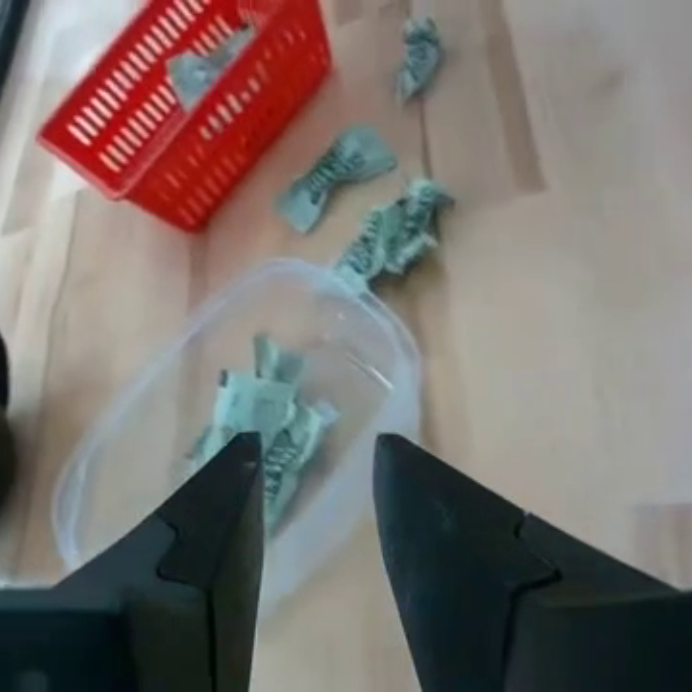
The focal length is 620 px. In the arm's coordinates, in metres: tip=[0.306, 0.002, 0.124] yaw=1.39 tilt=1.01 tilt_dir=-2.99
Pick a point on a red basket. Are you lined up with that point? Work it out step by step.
Red basket: pixel (166, 156)
Going straight down, the gripper lands at: (469, 596)
Offset right in the image ~ -0.095 m
Offset up in the image ~ 0.198 m
Image right, in the arm's axes = (cos(yaw), sin(yaw)) = (cos(1.39), sin(1.39)) = (0.180, 0.984)
Image up, in the arm's axes = (-sin(yaw), cos(yaw)) = (-0.984, 0.180)
Move = offset right * image right + offset up * image up = -0.095 * (0.180, 0.984) + 0.198 * (-0.984, 0.180) = (-0.212, -0.058) m
New position = tip + move = (0.306, 0.002) + (-0.212, -0.058) = (0.094, -0.056) m
Length of the move = sqrt((-0.212)**2 + (-0.058)**2) = 0.220 m
Lined up (within 0.02 m)? 0.220 >= 0.02, so no
